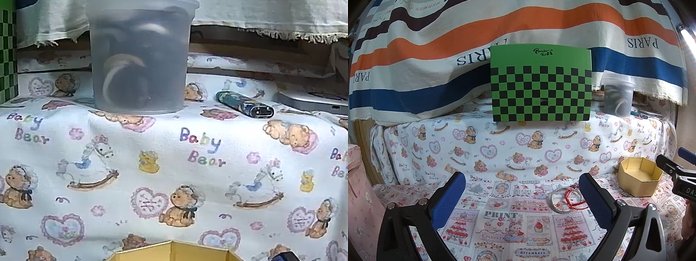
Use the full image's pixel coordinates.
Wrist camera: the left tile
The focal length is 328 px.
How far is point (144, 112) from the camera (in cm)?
24.7
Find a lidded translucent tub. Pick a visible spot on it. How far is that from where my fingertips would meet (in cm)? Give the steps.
Where the fingertips would meet: at (135, 248), depth ~ 12.9 cm
Lidded translucent tub: at (139, 47), depth ~ 23.4 cm
Ahead = object depth - fingertip depth = 23.4 - 12.9 = 10.5 cm
Right of the fingertips ~ 0.4 cm
Down from the fingertips ~ -12.0 cm
Straight-line distance = sqrt(ahead**2 + right**2 + down**2) = sqrt(10.5**2 + 0.4**2 + (-12.0)**2) = 16.0 cm
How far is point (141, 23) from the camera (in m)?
0.227
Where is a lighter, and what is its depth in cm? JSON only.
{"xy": [242, 104], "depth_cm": 26.4}
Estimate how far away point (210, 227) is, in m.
0.261
